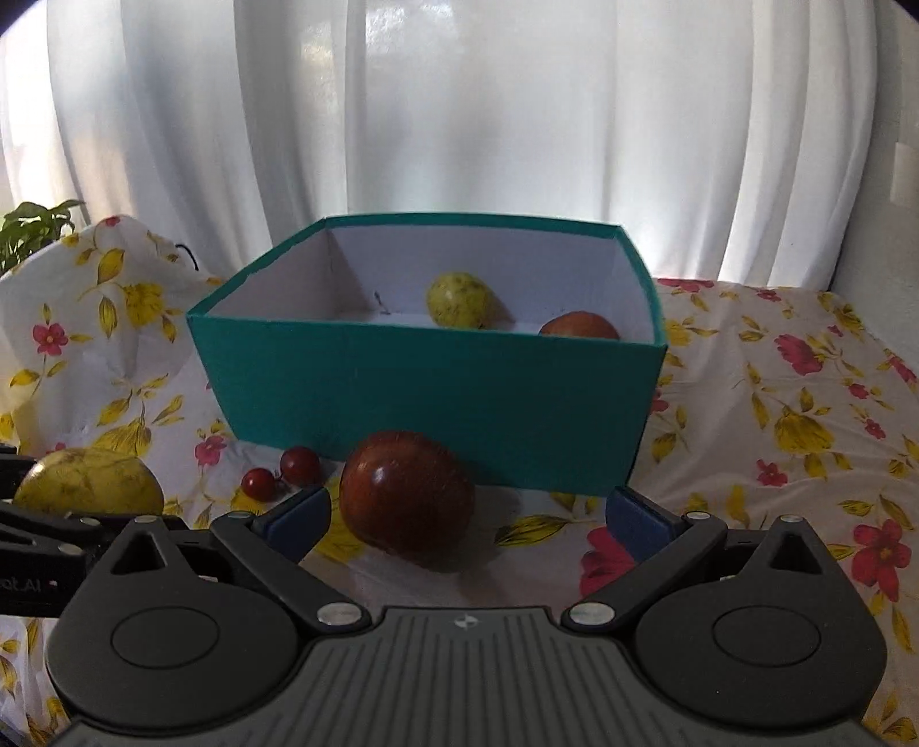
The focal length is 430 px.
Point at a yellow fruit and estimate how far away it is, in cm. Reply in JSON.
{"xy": [460, 301], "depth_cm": 36.1}
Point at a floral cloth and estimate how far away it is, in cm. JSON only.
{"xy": [780, 408], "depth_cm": 30.8}
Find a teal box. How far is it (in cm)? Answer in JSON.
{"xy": [320, 346], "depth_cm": 22.0}
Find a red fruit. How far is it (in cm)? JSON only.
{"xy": [301, 468], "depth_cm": 25.7}
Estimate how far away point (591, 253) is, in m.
0.362
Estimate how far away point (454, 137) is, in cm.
42.7
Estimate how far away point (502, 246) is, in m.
0.378
